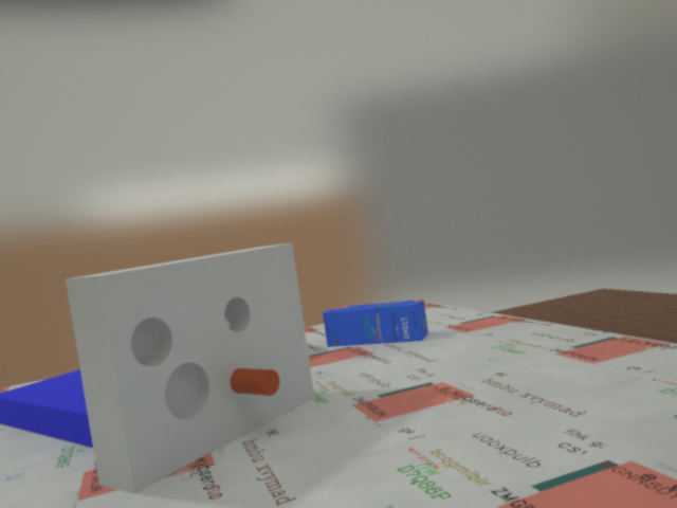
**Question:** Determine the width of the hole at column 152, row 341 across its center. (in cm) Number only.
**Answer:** 3

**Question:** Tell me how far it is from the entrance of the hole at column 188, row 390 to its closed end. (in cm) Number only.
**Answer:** 1

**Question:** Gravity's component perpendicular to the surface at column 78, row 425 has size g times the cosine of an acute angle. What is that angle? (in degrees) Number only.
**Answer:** 90

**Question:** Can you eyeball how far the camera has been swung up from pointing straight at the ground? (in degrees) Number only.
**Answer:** 87

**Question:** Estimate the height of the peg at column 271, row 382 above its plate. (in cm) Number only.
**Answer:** 3

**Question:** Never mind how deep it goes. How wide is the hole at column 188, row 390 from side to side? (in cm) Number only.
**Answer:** 3

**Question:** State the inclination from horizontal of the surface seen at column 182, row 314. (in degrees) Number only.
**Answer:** 90

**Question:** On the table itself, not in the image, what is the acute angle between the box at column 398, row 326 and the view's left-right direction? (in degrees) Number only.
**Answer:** 20

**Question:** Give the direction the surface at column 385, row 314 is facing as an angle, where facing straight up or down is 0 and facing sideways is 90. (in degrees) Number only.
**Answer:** 90

